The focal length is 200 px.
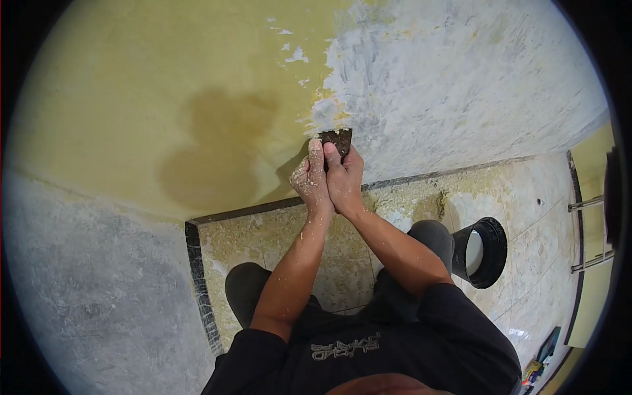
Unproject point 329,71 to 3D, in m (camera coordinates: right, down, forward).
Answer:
(0.018, -0.134, 0.184)

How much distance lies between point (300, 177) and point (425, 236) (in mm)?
275

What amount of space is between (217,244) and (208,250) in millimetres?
53

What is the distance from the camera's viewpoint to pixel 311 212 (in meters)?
0.343

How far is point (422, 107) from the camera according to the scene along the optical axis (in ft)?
0.859

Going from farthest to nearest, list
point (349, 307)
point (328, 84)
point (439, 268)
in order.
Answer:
point (349, 307) > point (439, 268) > point (328, 84)

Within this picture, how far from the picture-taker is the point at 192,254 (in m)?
0.695

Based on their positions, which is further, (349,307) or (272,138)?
(349,307)

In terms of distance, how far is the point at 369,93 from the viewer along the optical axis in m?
0.226

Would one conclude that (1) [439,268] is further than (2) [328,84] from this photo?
Yes

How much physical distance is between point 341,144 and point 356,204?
102mm

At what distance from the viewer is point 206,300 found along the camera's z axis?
69.2cm

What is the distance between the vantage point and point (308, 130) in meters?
0.296

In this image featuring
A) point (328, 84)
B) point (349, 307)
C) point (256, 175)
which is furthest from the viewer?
point (349, 307)

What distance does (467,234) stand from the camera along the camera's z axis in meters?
0.480

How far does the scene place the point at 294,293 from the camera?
12.85 inches

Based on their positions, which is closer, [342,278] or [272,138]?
[272,138]

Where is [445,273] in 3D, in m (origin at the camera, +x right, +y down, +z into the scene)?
(0.241, 0.136, 0.289)

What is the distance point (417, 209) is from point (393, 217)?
4.23 inches

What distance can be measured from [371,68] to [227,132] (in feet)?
0.670

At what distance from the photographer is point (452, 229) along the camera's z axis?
69.9cm

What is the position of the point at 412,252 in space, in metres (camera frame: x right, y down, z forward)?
(0.174, 0.094, 0.312)

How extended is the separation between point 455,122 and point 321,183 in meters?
0.298
